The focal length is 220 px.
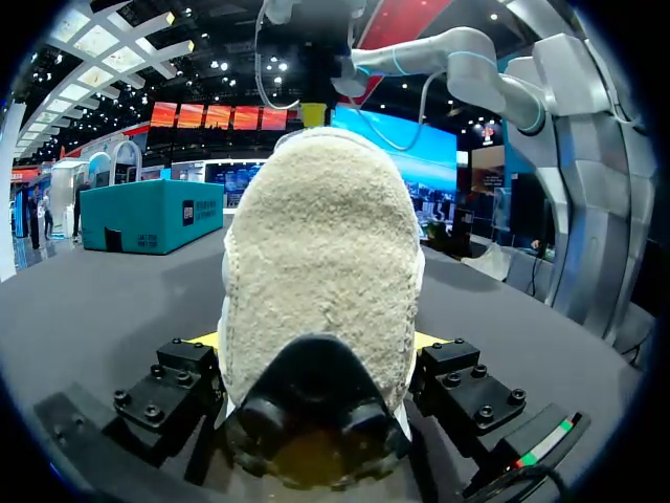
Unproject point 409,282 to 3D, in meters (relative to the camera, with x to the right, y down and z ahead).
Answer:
(0.030, 0.012, 0.076)

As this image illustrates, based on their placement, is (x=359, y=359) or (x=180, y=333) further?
(x=180, y=333)

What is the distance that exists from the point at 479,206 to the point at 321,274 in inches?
217.04

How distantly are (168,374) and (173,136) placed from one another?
6336mm

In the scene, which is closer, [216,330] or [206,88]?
[216,330]

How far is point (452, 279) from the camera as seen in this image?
31.8cm

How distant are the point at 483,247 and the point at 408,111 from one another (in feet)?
12.27

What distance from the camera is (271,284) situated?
7.0cm

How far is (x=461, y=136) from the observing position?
14.589ft

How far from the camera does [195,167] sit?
4.51 m

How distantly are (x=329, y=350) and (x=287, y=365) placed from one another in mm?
14

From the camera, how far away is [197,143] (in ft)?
14.33

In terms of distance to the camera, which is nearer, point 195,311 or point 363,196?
point 363,196

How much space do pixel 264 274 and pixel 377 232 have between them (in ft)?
0.14

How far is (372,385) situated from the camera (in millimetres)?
61

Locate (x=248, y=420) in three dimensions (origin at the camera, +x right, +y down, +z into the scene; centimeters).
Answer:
(-2.5, 5.3, 5.1)

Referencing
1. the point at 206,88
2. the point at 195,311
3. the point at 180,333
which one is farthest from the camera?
the point at 206,88

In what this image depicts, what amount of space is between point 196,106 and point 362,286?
21.077ft

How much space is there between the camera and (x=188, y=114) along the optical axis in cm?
406.6

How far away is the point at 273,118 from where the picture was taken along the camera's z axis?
15.700ft

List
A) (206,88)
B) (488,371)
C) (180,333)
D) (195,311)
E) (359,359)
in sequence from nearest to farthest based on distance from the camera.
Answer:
(359,359)
(488,371)
(180,333)
(195,311)
(206,88)

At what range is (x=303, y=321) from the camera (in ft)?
0.22

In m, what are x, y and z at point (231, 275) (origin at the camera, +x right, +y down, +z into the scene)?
(-0.033, 0.009, 0.072)
